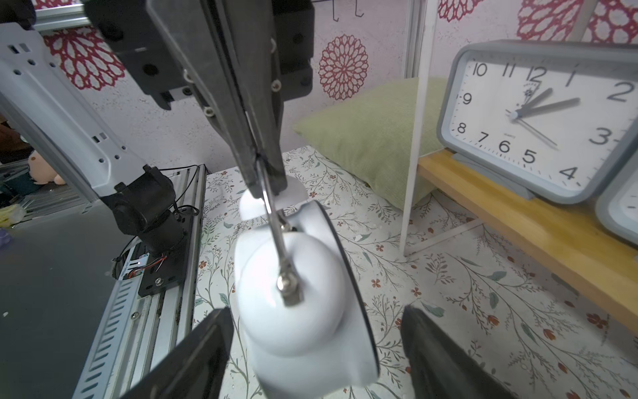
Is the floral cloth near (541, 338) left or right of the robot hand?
Right.
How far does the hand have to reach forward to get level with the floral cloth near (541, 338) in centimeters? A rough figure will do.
10 cm.
